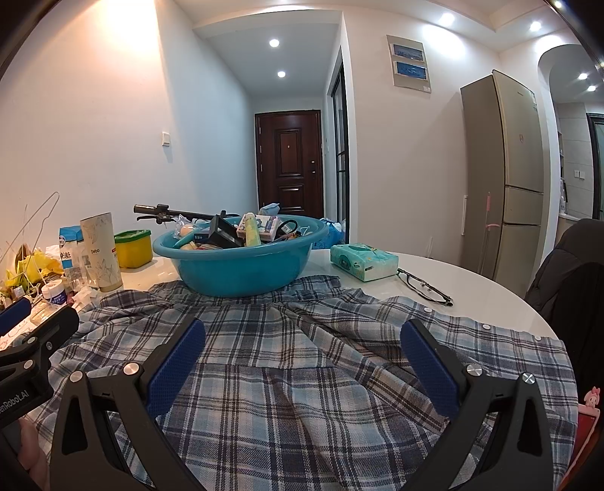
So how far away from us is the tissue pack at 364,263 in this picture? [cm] 40.3
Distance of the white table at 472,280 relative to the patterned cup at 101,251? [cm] 77.5
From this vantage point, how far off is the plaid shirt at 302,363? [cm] 22.0
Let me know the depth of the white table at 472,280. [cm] 38.2
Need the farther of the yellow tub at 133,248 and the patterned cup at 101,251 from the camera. yellow tub
